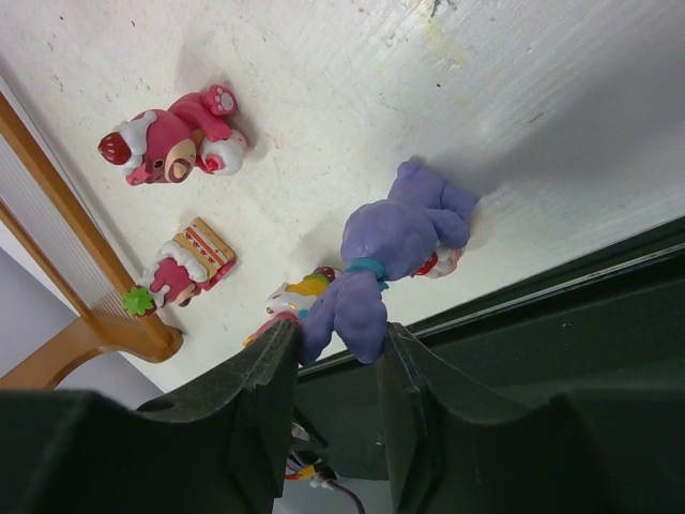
Prompt: I'm trying to figure out if point (492, 443) or the purple toy at (391, 242) is closer to the camera. Which?
Response: point (492, 443)

Prompt: I'm trying to figure out if point (241, 407) or point (213, 148) is closer to the camera. Which?
Response: point (241, 407)

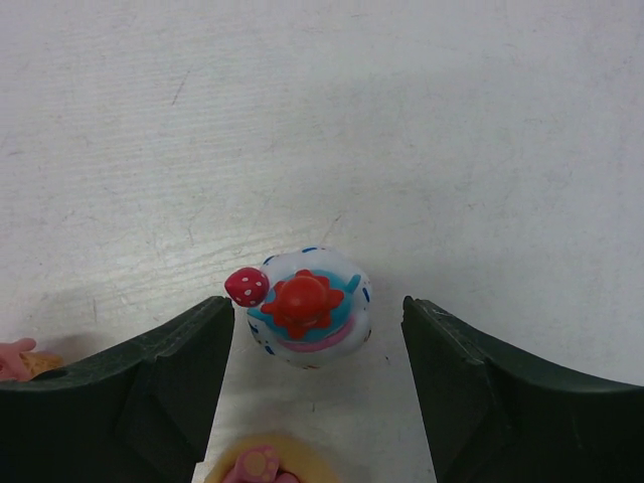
Prompt: I'm trying to figure out if point (297, 261) or point (88, 345) is closer to the camera. Which?
Response: point (297, 261)

Prompt: I'm trying to figure out if the pink paw at (264, 465) or point (121, 170) is closer to the camera. Which?
Response: the pink paw at (264, 465)

